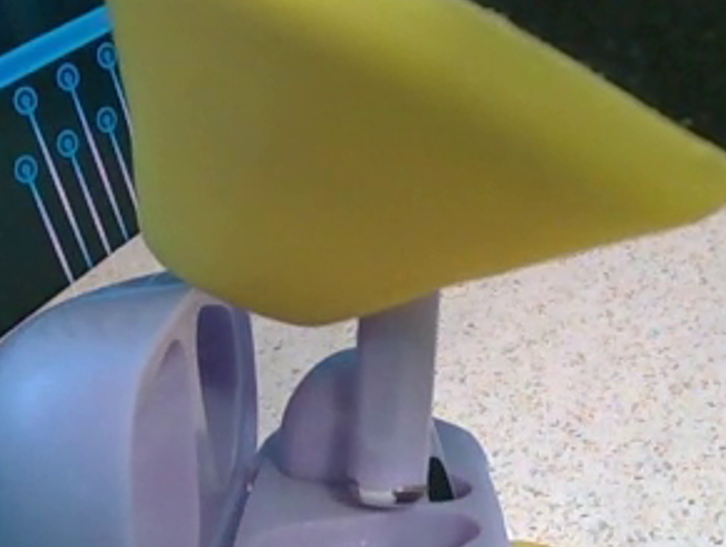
Prompt: 9 cm — is the point at [190, 168] closer than that to the camera? True or false?
Response: true

Prompt: In this picture, how far from the camera is the point at [420, 420] (cm)?
Response: 7.2 cm

Prompt: Distance of the point at [502, 370] from camera < 30 cm? True or false?
Response: false

Prompt: Need the farther of the point at [502, 420] and the point at [330, 305] from the camera.
Response: the point at [502, 420]

Prompt: Please tell me the depth of the point at [669, 478] as seen from the camera. Use cm.
Response: 41.1 cm

Prompt: Work out how far the point at [634, 266] is from the camera's viewpoint. Use cm.
Response: 54.9 cm

